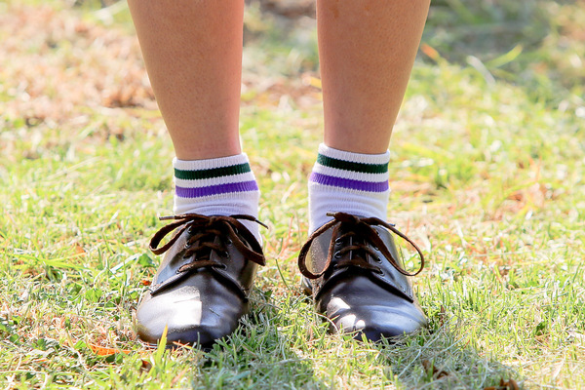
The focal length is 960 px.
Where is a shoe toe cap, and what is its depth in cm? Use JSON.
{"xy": [186, 317], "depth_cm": 78.6}
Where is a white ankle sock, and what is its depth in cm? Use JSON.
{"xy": [347, 185], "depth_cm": 88.9}
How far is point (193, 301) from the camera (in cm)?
80.1
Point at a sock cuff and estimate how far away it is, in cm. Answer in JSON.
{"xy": [211, 163], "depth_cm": 86.7}
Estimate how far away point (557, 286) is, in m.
0.886
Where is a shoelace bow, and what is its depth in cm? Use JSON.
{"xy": [359, 247], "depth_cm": 84.9}
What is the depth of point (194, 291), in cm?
81.3
